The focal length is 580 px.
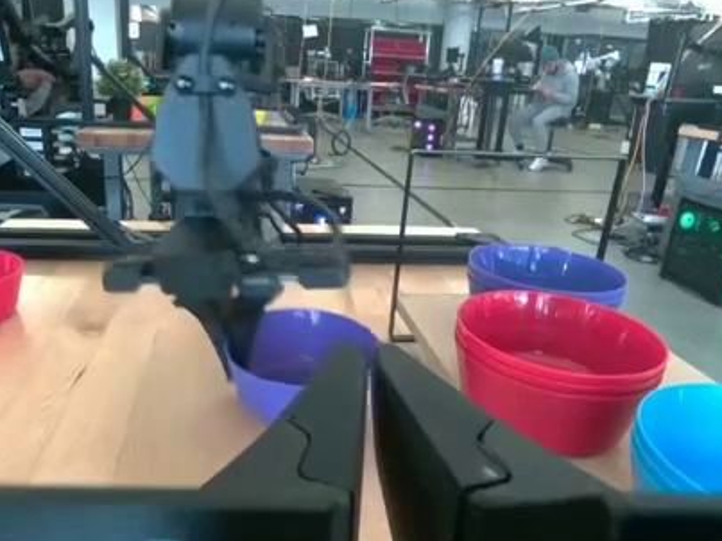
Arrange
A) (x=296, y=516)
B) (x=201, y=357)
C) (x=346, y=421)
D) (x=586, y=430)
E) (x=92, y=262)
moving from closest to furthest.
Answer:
(x=296, y=516) < (x=346, y=421) < (x=586, y=430) < (x=201, y=357) < (x=92, y=262)

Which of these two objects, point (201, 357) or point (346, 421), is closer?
point (346, 421)

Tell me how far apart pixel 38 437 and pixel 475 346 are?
0.331m

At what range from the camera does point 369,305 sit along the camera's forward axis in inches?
27.68

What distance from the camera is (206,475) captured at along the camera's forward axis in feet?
1.294

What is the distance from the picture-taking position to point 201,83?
35.7 cm

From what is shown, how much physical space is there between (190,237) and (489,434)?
318mm

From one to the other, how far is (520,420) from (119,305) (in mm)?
501

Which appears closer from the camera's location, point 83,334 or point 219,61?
point 219,61

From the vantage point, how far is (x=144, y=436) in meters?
0.432

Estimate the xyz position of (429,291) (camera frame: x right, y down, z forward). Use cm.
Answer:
(8.6, 2.7, 75.9)

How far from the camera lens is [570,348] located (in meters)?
0.432

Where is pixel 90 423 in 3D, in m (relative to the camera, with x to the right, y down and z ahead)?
(-0.215, 0.121, 0.443)

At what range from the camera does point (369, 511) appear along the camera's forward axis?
1.212 ft

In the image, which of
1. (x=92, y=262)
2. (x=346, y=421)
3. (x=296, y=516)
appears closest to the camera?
(x=296, y=516)

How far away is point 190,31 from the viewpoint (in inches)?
14.40

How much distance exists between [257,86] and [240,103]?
0.029 meters

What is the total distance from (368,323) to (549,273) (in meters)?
0.208

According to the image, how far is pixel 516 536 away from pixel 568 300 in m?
0.405

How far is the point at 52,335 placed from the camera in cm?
58.7

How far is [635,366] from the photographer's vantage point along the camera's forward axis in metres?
0.382

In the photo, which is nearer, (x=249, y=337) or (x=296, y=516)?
(x=296, y=516)

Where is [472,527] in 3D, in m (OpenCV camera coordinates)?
(0.011, 0.027, 0.060)
